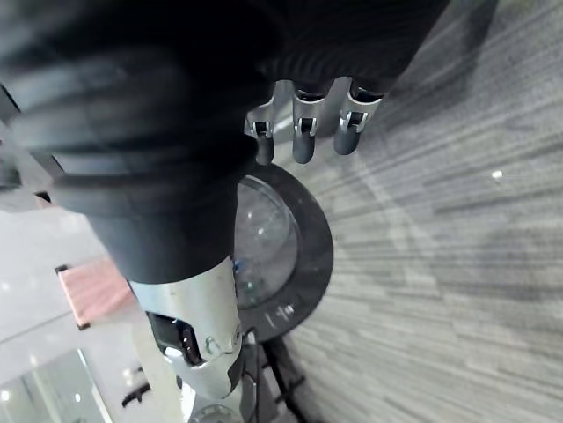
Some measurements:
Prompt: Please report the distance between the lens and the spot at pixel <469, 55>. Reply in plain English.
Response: From the viewpoint of this photo, the spot at pixel <469, 55> is 13.0cm away.

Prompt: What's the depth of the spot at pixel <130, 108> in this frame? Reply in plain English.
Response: The distance from the camera to the spot at pixel <130, 108> is 3.4cm.

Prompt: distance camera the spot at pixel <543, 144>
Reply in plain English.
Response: The picture puts the spot at pixel <543, 144> at a depth of 12.1cm.

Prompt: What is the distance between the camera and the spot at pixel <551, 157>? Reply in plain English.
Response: From where the picture was taken, the spot at pixel <551, 157> is about 12.0cm away.

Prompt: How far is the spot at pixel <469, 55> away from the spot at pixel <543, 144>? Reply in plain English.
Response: The actual distance between the spot at pixel <469, 55> and the spot at pixel <543, 144> is close to 5.5cm.

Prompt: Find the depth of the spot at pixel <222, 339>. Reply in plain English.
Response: The camera is separated from the spot at pixel <222, 339> by 7.4cm.

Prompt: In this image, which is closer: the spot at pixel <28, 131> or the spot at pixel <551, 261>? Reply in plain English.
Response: When the spot at pixel <28, 131> and the spot at pixel <551, 261> are compared by distance to the camera, the closer is the spot at pixel <28, 131>.

